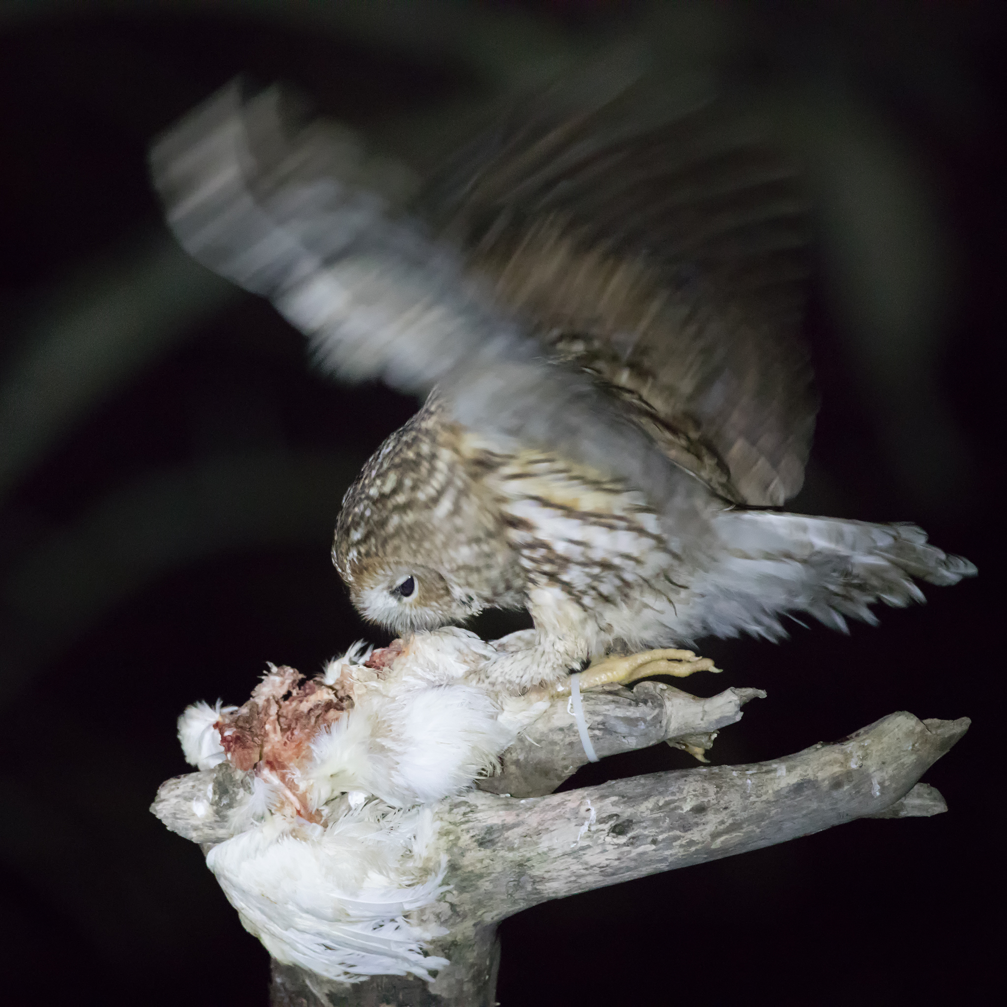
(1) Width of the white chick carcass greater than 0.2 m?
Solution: no
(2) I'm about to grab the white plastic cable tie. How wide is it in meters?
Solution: roughly 0.004 m
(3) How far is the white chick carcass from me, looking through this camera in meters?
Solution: roughly 0.549 m
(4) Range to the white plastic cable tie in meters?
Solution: roughly 0.554 m
